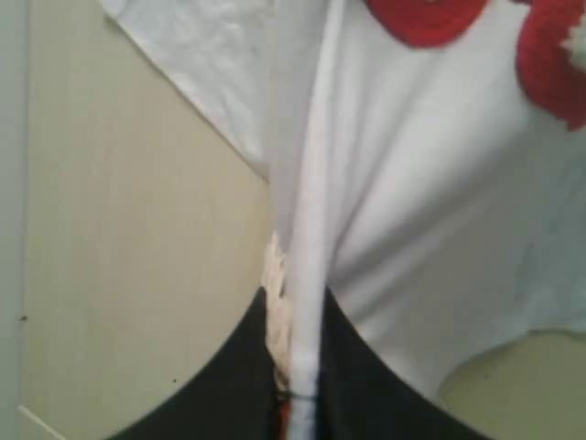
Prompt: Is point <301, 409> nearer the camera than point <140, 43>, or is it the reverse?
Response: point <301, 409>

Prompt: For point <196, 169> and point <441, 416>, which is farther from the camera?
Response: point <196, 169>

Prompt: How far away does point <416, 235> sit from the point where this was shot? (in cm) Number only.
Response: 26.9

